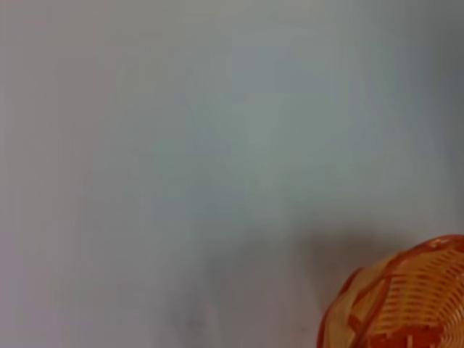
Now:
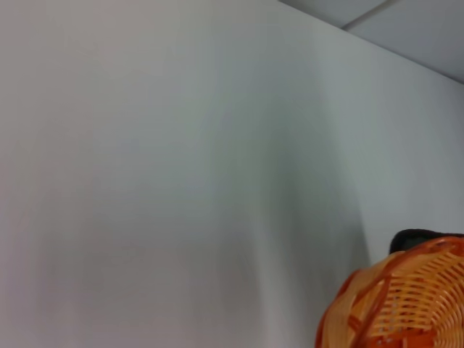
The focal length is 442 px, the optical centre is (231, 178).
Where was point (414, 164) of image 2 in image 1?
out of view
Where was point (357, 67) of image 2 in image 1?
out of view
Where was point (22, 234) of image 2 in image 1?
[112, 179]
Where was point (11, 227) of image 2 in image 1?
[100, 174]
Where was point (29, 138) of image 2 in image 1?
[99, 79]
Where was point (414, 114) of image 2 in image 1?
out of view
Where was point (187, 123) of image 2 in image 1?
[270, 27]
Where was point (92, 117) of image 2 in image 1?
[160, 43]
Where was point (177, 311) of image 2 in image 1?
[287, 239]
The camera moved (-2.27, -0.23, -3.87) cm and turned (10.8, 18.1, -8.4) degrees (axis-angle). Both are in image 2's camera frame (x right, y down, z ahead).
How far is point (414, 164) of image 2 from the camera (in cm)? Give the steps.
In image 1: out of view, so can't triangulate
Estimated depth ~ 49.9 cm
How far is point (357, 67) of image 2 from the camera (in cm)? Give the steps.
In image 1: out of view, so can't triangulate
Estimated depth ~ 46.4 cm
